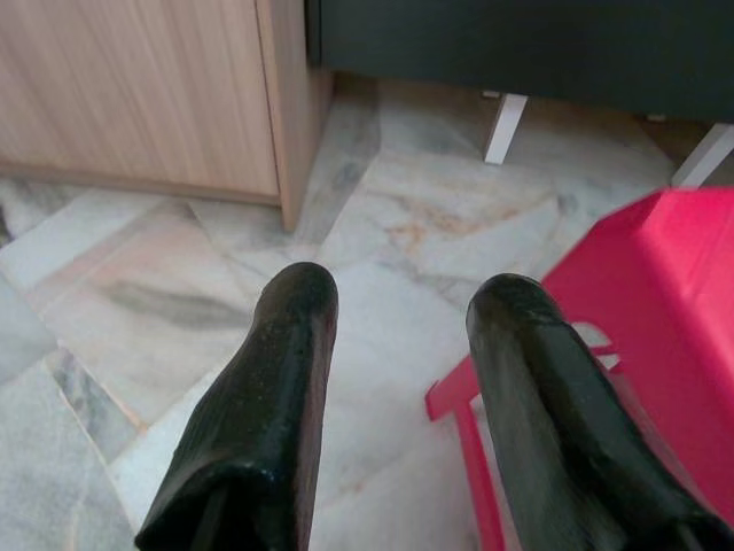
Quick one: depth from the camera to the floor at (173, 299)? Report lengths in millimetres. 704
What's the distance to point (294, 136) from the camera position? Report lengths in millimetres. 685
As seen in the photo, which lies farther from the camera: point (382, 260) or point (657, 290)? point (382, 260)
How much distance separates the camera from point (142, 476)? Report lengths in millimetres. 562
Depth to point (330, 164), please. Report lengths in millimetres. 896
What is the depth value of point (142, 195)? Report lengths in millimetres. 813
